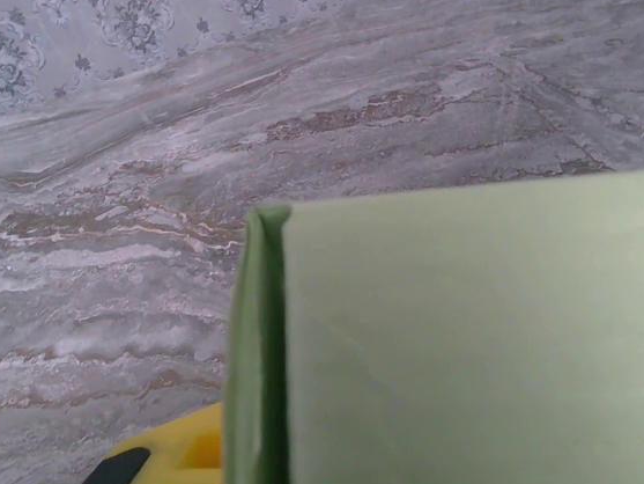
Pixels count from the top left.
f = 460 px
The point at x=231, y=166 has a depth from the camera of 255 millimeters.
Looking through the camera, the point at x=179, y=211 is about 227 millimeters away.
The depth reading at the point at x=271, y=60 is 376 millimeters.
